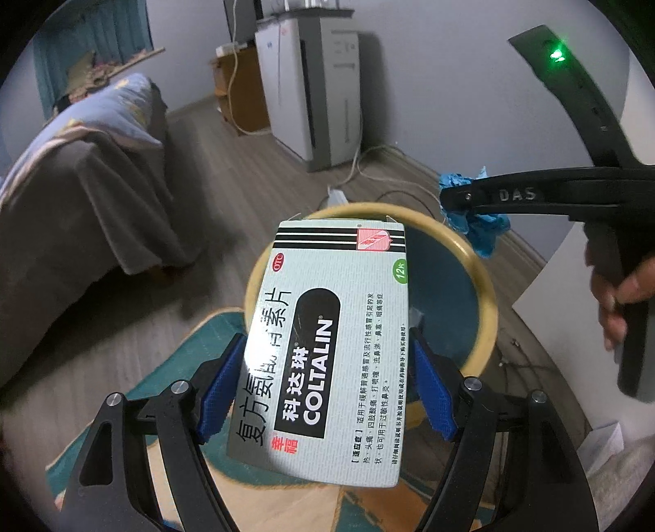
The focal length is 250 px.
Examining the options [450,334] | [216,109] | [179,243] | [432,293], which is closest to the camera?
[450,334]

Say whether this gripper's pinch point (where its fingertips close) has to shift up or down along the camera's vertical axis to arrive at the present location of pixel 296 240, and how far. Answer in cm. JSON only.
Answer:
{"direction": "up", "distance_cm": 5.0}

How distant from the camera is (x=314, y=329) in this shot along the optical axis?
0.104 m

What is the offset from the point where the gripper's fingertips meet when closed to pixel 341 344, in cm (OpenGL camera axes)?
(0.6, 0.4, 3.1)

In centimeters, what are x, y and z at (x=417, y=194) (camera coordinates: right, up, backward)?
(28.7, 24.4, -75.2)

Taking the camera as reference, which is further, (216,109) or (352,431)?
(216,109)

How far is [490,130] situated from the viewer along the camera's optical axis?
455mm

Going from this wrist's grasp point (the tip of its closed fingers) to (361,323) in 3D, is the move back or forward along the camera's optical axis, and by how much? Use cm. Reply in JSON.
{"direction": "back", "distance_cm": 2.7}

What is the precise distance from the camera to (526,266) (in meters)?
0.520

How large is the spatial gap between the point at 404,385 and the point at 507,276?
0.629m

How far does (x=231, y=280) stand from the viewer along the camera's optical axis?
0.588m

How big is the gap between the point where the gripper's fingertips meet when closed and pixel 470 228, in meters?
0.138

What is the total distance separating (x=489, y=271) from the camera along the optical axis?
554mm

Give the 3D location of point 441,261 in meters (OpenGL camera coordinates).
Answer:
(0.144, 0.011, -0.299)

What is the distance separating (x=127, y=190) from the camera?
0.382 meters

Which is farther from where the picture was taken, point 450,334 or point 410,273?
point 410,273

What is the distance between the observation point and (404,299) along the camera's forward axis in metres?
0.107

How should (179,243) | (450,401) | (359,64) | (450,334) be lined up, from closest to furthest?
(450,401), (450,334), (179,243), (359,64)

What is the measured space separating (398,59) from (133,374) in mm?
1133

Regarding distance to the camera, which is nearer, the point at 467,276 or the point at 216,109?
the point at 467,276

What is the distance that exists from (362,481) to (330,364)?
5.1 cm

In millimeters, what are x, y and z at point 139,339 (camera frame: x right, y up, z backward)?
(-478, -174, -491)

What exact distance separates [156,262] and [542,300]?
84.8 cm

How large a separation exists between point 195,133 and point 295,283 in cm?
182.9

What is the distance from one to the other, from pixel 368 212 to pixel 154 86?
6.560 feet

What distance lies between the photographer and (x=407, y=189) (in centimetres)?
77.0

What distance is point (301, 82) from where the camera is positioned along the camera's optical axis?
23.66 inches
